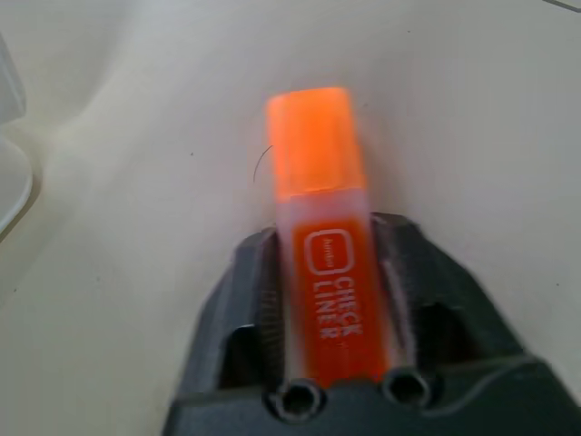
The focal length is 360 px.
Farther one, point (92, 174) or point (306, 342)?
point (92, 174)
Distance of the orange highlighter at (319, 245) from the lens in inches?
3.5 in
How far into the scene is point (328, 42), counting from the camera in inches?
4.8 in
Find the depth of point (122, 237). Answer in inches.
4.2 in
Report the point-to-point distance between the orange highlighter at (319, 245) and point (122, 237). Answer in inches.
2.4 in
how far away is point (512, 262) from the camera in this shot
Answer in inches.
4.0 in
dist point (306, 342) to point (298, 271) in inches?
0.7 in
